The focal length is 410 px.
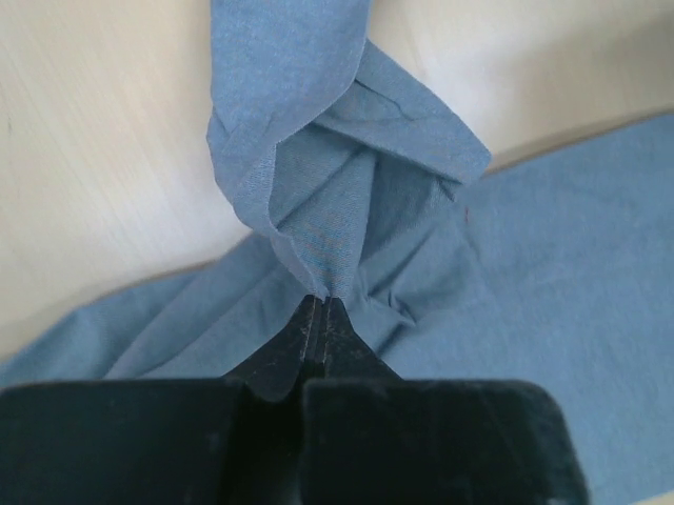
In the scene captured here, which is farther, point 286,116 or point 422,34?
point 422,34

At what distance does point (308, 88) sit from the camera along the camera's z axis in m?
0.190

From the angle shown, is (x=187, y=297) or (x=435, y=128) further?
(x=187, y=297)

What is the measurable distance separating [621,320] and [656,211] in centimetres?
6.9

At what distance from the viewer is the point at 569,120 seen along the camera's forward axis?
0.769 feet

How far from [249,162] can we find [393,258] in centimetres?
9.7

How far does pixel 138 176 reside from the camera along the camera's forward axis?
0.736 ft

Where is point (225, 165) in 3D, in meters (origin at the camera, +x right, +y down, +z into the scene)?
(-0.053, -0.043, 0.191)

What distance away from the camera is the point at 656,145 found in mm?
238

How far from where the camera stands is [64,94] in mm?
214

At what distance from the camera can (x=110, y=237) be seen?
229 millimetres

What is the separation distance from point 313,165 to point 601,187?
0.560ft

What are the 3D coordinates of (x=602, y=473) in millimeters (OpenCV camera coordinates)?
(179, 147, 277)

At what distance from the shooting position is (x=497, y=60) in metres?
0.226

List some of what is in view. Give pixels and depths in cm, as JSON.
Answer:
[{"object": "long sleeve shirt", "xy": [549, 242], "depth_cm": 24.2}, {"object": "bare table", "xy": [96, 158], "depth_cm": 22.1}]

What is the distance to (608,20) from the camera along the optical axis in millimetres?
226

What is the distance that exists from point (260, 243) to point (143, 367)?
0.098m

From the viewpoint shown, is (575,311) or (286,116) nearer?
(286,116)
